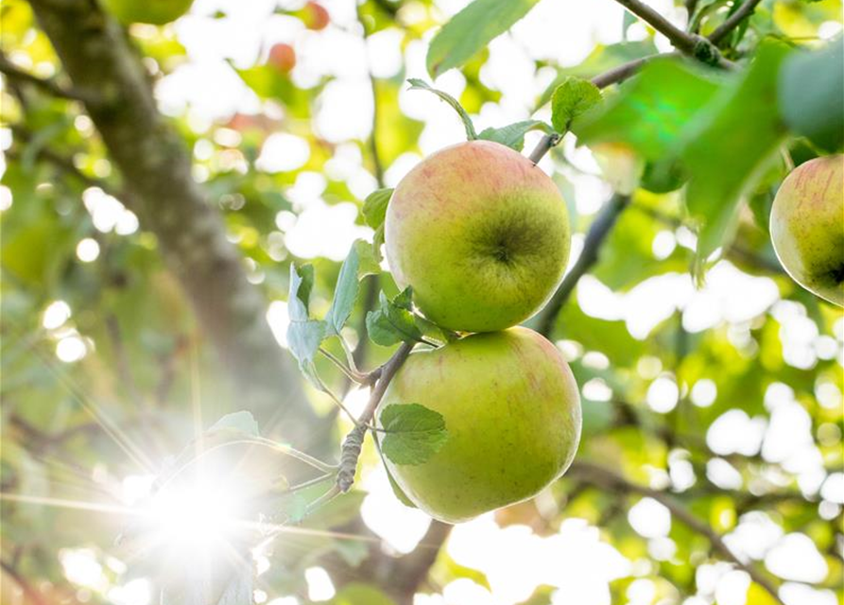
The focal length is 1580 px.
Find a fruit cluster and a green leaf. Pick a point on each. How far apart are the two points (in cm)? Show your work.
Fruit cluster: at (483, 291), depth ≈ 60.1 cm
Green leaf: at (732, 148), depth ≈ 41.6 cm
Difference in the image plane ≈ 6.9 cm
Depth difference = 60.1 − 41.6 = 18.5 cm
Straight-line distance = √(difference in the image plane² + depth difference²) = √(6.9² + 18.5²) = 19.7 cm
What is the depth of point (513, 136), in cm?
64.9
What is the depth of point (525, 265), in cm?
61.3
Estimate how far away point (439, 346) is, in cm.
62.9
